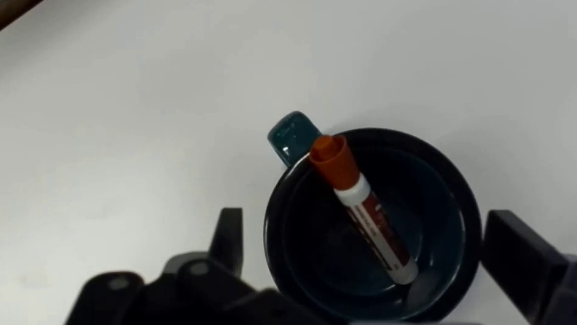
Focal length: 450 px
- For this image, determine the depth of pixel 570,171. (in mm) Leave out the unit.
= 301
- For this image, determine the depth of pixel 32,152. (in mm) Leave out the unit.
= 342
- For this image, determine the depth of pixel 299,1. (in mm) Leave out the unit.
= 342
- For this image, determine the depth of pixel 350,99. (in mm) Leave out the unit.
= 325
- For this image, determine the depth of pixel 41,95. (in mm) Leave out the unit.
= 350
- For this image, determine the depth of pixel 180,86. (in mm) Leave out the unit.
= 340
